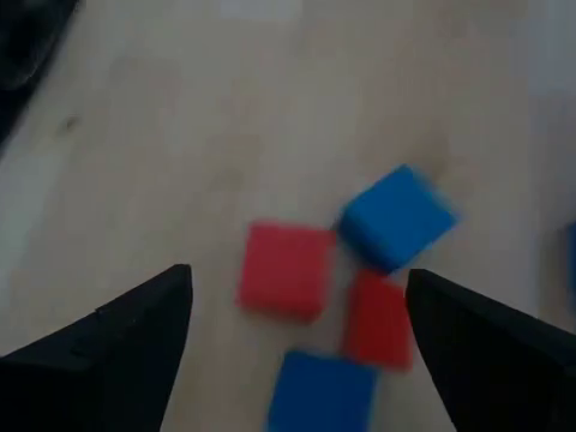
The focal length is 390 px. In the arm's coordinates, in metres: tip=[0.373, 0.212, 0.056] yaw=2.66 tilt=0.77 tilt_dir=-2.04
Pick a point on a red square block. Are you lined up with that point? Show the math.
Red square block: at (285, 281)
Going straight down, the gripper lands at: (294, 301)
Gap right in the picture ≈ -0.003 m
Gap up in the picture ≈ 0.008 m
Picture right, in the arm's axes = (cos(yaw), sin(yaw)) = (cos(2.66), sin(2.66)) = (-0.886, 0.463)
Picture up, in the arm's axes = (-sin(yaw), cos(yaw)) = (-0.463, -0.886)
Move = gap right × picture right + gap up × picture up = -0.003 × (-0.886, 0.463) + 0.008 × (-0.463, -0.886) = (-0.001, -0.008) m
New position = tip + move = (0.373, 0.212) + (-0.001, -0.008) = (0.372, 0.204) m
Distance to move = √((-0.001)² + (-0.008)²) = 0.008 m
Lined up (within 0.02 m)? 0.008 < 0.02, so yes
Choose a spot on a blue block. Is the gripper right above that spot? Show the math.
Blue block: at (324, 385)
Going straight down, the gripper lands at: (294, 301)
Gap right in the picture ≈ 0.011 m
Gap up in the picture ≈ -0.026 m
Picture right, in the arm's axes = (cos(yaw), sin(yaw)) = (cos(2.66), sin(2.66)) = (-0.886, 0.463)
Picture up, in the arm's axes = (-sin(yaw), cos(yaw)) = (-0.463, -0.886)
Move = gap right × picture right + gap up × picture up = 0.011 × (-0.886, 0.463) + (-0.026) × (-0.463, -0.886) = (0.002, 0.028) m
New position = tip + move = (0.373, 0.212) + (0.002, 0.028) = (0.375, 0.240) m
Distance to move = √(0.002² + 0.028²) = 0.028 m
Lined up (within 0.02 m)? 0.028 ≥ 0.02, so no
